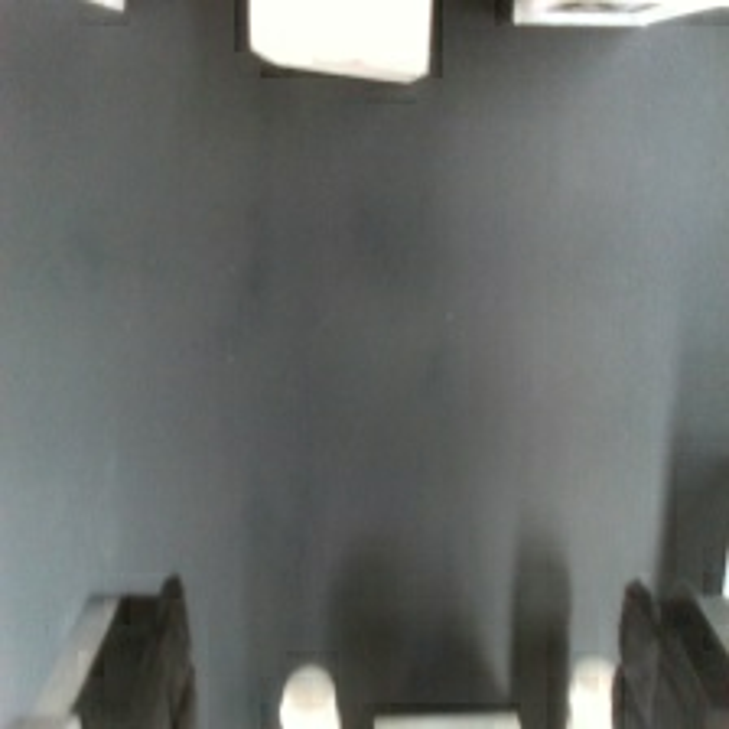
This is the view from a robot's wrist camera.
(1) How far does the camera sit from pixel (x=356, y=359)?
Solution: 5.0 inches
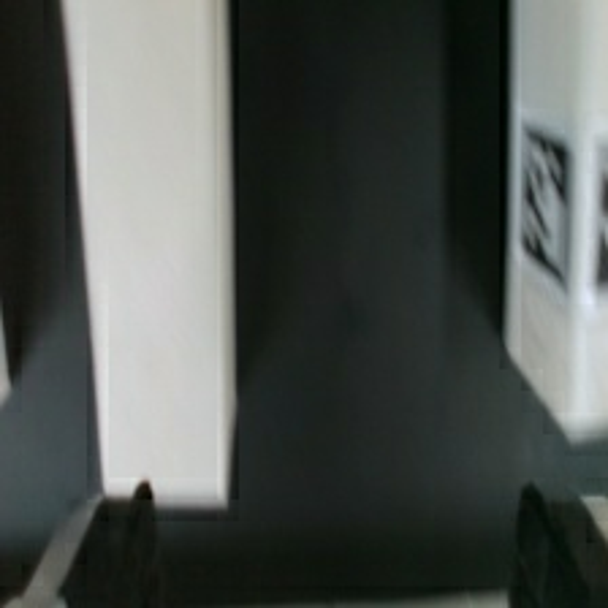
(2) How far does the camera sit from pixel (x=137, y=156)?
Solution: 3.8 inches
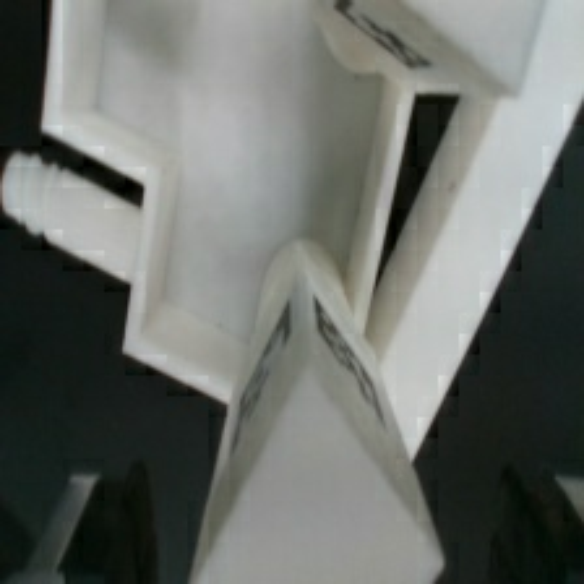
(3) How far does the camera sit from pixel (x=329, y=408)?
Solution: 2.6 inches
